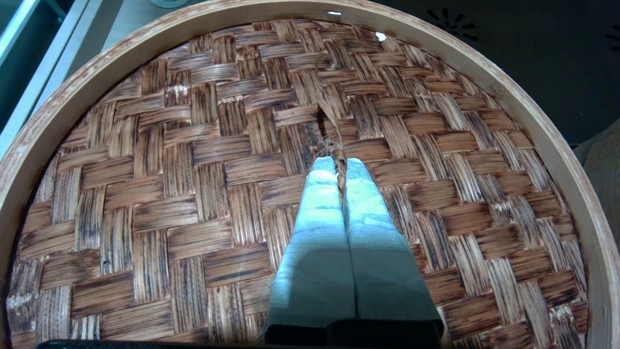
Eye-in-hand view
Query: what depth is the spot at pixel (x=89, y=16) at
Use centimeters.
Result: 36.5 centimeters from the camera.
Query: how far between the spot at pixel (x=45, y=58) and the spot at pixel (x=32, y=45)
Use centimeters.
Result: Just about 1.6 centimeters.
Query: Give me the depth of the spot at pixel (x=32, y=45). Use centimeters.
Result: 33.7 centimeters.
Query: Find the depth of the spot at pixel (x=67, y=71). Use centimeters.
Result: Its depth is about 33.3 centimeters.
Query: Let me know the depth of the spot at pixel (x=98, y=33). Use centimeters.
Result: Estimated at 36.5 centimeters.
